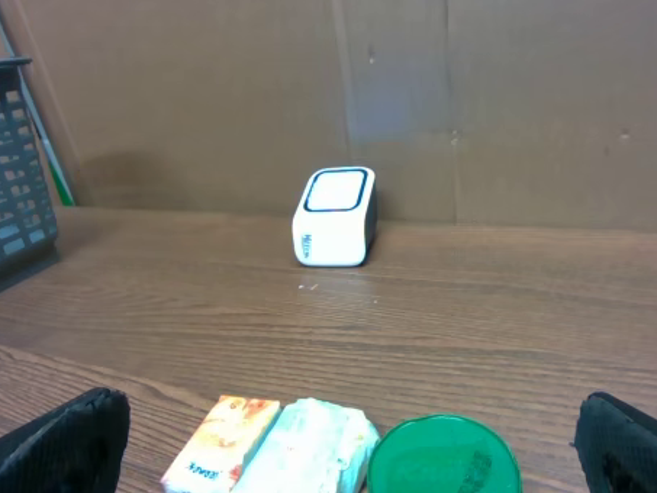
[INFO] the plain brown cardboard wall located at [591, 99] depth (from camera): 50.0 centimeters
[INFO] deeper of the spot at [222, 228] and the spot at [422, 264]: the spot at [222, 228]
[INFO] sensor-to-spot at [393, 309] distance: 46.6 centimeters
